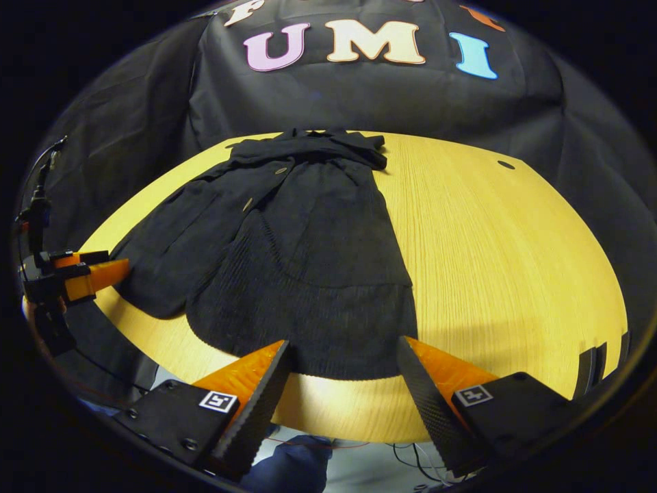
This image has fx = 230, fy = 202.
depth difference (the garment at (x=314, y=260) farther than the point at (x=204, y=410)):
0.146 meters
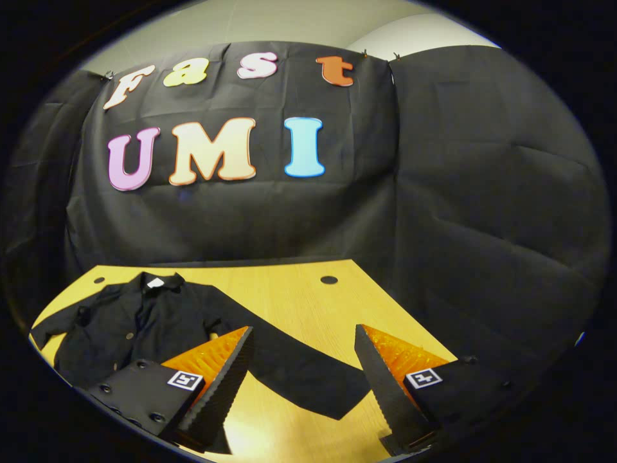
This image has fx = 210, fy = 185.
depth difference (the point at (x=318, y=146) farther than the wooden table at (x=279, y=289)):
0.312 meters
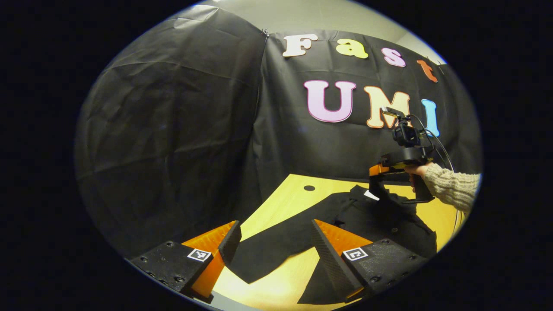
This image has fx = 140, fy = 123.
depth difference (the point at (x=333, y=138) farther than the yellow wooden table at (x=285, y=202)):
0.278 meters
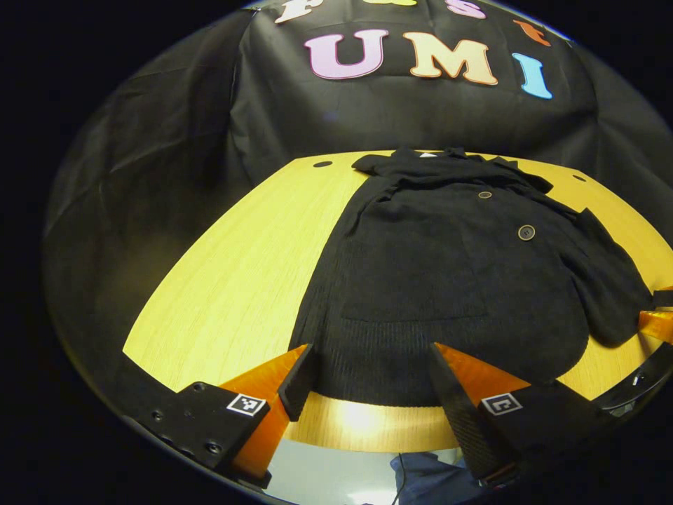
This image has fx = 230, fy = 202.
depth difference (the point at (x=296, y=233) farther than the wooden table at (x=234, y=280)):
0.051 meters
